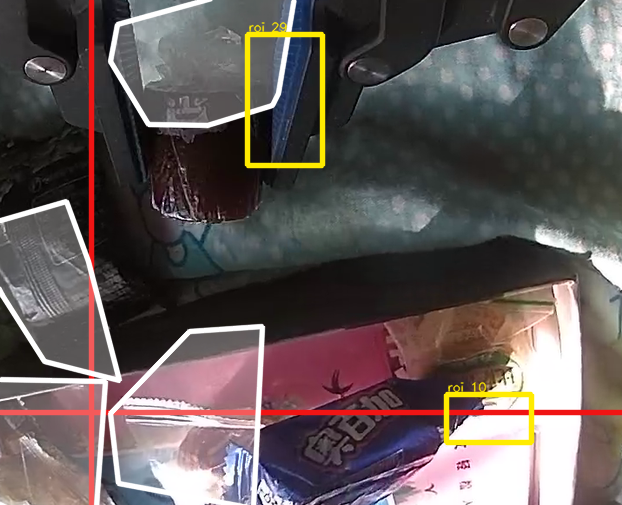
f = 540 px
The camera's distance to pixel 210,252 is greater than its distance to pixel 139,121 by 4.3 cm.
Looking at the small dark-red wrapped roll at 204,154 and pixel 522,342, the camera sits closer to the small dark-red wrapped roll at 204,154.
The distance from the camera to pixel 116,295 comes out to 14.5 cm.
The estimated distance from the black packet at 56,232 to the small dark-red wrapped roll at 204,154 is 5.8 cm.
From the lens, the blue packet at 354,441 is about 12.4 cm away.
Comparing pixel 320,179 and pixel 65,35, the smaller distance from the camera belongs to pixel 65,35.
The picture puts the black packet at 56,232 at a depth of 13.7 cm.
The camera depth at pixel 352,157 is 13.4 cm.
